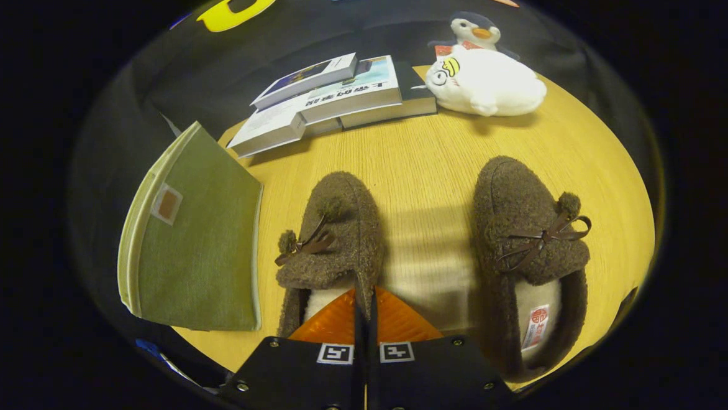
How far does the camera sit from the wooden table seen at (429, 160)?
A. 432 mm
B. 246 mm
B. 246 mm
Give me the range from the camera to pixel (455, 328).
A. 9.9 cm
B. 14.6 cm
B. 14.6 cm
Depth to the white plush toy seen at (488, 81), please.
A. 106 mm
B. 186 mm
B. 186 mm
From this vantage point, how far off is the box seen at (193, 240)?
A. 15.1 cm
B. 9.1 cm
A. 15.1 cm
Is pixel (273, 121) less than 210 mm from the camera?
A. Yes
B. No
B. No
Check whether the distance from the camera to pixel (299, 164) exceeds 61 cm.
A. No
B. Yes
A. No
